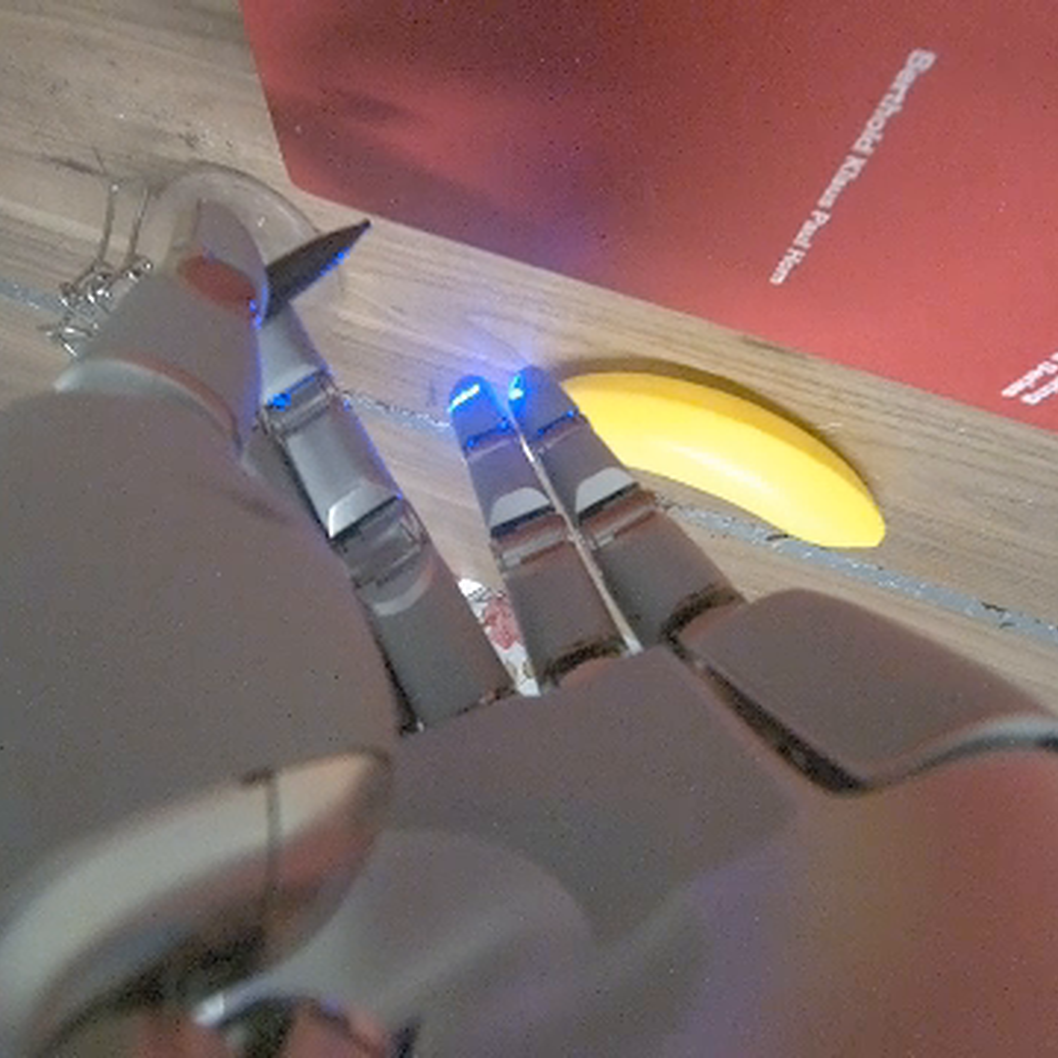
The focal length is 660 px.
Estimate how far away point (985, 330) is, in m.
0.15
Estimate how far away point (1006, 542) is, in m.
0.28
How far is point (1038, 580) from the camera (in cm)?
29.8
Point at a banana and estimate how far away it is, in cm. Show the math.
Position in the image: (677, 427)
Opposite edges: (566, 380), (884, 518)
Size in pixels = sqrt((884 - 566)^2 + (518 - 380)^2) = 347 px
True size: about 14.0 cm
Distance from the camera = focal length * true size / size in pixels = 660 * 14.0 / 347 = 26.6 cm
